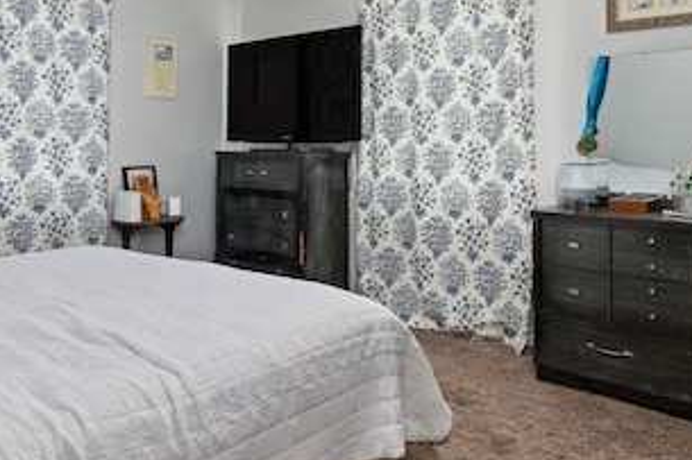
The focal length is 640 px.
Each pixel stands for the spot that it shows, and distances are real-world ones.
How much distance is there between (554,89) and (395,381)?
2260mm

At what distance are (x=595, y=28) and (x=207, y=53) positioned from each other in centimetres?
291

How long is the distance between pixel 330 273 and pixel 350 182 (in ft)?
2.18

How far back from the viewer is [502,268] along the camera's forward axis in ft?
13.3

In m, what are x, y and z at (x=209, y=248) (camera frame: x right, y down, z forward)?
(-1.14, 0.13, 5.28)

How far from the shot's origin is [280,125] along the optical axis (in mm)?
4767

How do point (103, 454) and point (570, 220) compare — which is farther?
point (570, 220)

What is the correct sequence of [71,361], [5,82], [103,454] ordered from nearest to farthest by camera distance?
1. [103,454]
2. [71,361]
3. [5,82]

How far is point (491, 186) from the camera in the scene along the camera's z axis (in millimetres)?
4045

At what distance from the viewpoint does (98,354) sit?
5.78 ft

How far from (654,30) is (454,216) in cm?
155

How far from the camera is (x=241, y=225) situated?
4827 millimetres

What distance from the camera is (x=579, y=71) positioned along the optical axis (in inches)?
147

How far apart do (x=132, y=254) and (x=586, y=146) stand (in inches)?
98.0

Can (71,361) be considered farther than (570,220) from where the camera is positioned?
No

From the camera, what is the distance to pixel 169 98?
4.77 metres

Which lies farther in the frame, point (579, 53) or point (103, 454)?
point (579, 53)

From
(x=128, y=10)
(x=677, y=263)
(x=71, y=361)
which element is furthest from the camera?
(x=128, y=10)

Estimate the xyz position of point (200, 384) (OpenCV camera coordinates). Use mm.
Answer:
(-375, 382, 1677)

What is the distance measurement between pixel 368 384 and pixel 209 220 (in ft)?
10.8

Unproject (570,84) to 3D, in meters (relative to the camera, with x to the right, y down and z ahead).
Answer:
(1.29, -0.86, 3.77)

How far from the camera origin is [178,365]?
5.55 ft

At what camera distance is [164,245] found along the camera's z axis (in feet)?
15.8
